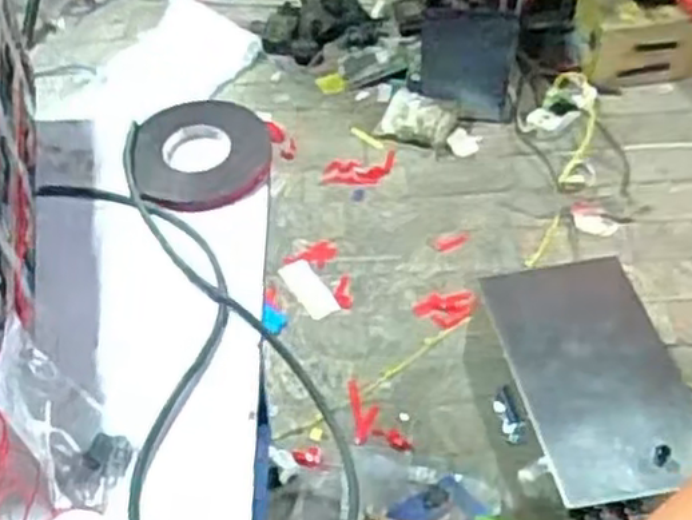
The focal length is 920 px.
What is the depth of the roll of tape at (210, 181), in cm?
106.2
